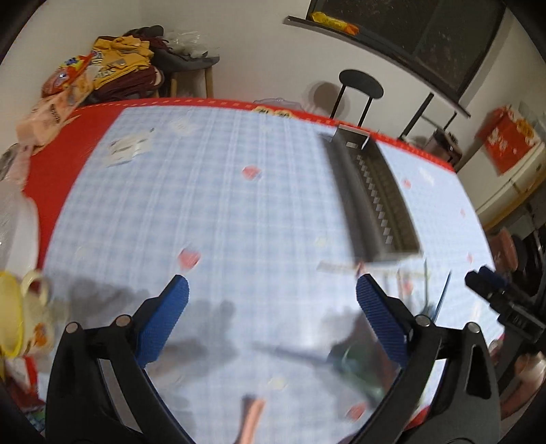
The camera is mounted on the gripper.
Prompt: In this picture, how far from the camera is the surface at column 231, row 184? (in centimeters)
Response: 30

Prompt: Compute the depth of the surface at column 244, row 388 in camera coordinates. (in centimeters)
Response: 17

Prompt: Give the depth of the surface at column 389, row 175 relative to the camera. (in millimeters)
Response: 350

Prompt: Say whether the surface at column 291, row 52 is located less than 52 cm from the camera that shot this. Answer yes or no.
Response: no

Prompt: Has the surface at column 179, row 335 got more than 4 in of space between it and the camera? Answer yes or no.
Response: yes

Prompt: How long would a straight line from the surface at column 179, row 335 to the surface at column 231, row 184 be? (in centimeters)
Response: 21

